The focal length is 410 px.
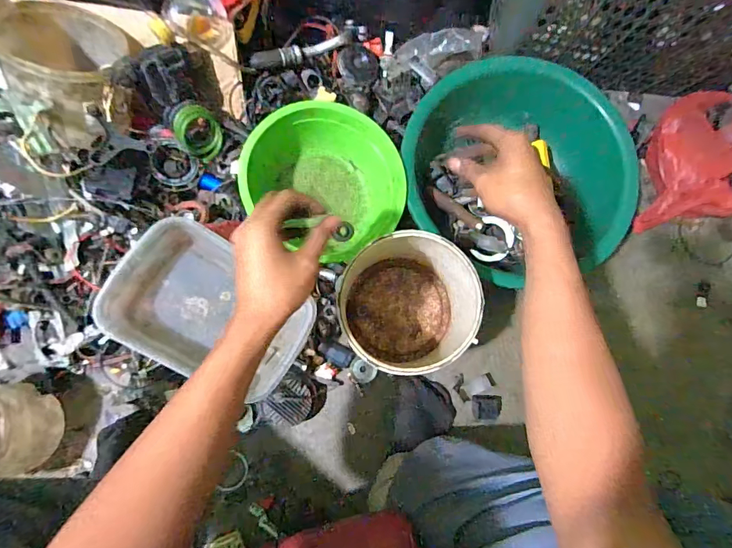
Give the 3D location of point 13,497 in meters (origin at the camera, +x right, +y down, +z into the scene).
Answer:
(-0.353, 0.227, 0.432)

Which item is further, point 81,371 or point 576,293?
point 81,371

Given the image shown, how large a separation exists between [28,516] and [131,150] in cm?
44.4

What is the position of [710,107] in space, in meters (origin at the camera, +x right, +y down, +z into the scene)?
(0.594, -0.287, 0.667)

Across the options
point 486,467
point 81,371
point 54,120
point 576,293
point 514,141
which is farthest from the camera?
point 81,371

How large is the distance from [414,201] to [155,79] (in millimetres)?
387

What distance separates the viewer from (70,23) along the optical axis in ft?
1.97

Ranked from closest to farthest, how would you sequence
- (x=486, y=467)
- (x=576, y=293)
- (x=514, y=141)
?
(x=576, y=293) → (x=514, y=141) → (x=486, y=467)

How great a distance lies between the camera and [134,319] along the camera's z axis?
569 millimetres

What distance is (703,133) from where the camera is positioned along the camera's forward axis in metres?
0.66

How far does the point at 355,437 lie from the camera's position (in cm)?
64.9

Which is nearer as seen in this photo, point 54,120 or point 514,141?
point 514,141

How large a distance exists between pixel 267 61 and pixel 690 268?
816mm

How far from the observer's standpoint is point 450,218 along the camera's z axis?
0.67m

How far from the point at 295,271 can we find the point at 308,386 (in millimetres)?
320

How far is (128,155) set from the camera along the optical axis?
0.59 metres

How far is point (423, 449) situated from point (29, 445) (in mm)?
555

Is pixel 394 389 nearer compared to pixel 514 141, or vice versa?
pixel 514 141

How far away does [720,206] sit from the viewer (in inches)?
25.93

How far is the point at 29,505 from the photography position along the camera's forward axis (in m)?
0.45

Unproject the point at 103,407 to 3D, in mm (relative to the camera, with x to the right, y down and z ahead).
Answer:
(-411, 213, 671)

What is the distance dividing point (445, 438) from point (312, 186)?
438 mm

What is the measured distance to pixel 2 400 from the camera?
571mm
